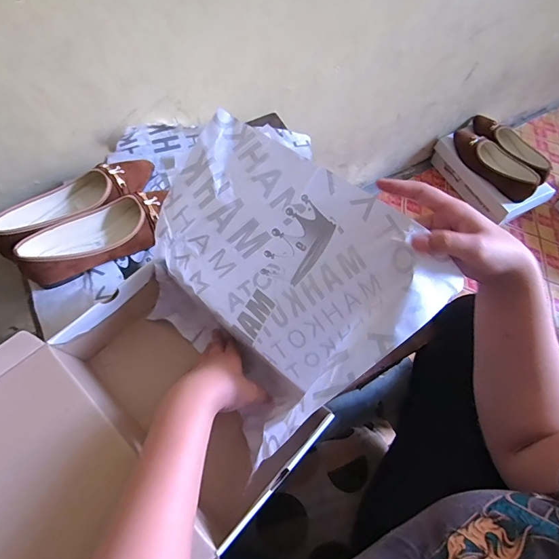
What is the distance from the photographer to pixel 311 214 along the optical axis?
1.249ft

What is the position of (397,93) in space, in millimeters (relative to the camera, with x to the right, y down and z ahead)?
(265, -414, 832)

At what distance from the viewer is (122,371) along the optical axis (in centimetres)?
50.8

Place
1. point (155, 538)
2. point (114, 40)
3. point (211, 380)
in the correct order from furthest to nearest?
point (114, 40), point (211, 380), point (155, 538)

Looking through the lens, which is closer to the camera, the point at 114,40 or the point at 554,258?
the point at 114,40

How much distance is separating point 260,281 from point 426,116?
786 mm

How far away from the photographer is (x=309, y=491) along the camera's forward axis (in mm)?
528

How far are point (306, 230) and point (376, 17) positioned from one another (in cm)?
50.3

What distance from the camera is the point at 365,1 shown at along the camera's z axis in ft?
2.014

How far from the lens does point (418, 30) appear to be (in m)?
0.720

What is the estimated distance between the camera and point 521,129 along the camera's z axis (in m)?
1.196

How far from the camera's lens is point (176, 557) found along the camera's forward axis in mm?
277

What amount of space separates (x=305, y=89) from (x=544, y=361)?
584mm

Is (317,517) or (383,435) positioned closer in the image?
(317,517)

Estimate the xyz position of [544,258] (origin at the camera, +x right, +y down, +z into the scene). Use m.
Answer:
(0.725, -0.058, 1.009)

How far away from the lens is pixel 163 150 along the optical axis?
662 millimetres

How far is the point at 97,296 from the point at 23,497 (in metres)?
0.258

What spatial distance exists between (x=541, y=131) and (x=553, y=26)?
0.337m

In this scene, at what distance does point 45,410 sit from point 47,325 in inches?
6.81

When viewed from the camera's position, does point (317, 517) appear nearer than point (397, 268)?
No

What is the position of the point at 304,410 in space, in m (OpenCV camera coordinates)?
(0.023, 0.120, 0.352)

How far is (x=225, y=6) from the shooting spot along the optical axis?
1.708 ft

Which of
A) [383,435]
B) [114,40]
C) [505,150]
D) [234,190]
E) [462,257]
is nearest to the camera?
[462,257]
